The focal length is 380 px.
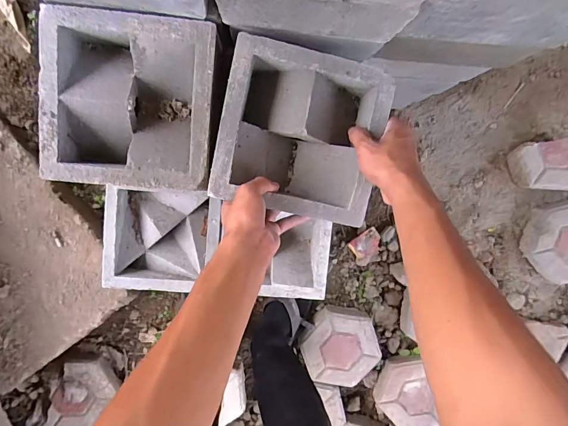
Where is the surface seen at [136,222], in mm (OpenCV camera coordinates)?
(-278, 17, 706)

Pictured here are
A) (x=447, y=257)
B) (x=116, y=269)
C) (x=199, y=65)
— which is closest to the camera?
(x=447, y=257)

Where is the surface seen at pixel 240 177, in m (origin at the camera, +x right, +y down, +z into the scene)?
(-0.054, -0.045, 0.470)

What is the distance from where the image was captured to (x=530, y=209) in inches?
38.32

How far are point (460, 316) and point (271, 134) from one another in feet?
1.03

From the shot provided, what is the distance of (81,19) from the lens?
0.43m

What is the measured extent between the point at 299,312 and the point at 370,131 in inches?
24.85

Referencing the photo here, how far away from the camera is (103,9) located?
43.6 centimetres

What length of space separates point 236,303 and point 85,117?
0.30 metres

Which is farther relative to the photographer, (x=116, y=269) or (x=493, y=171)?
(x=493, y=171)

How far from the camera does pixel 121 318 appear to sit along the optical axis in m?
0.99

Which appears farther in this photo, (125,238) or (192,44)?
(125,238)

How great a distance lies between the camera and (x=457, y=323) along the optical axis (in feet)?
0.93

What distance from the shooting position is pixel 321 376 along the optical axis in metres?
1.00

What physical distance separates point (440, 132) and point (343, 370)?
0.67 m

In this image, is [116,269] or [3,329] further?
[3,329]

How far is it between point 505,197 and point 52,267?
3.664 feet

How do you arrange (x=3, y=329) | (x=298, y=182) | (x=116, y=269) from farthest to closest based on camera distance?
1. (x=3, y=329)
2. (x=116, y=269)
3. (x=298, y=182)

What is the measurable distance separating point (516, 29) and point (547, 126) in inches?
26.60

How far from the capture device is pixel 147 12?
1.421 ft

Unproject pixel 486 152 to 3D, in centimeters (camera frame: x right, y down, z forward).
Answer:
(51.6, -15.4, 95.6)

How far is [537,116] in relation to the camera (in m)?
0.95

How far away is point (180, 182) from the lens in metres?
0.47
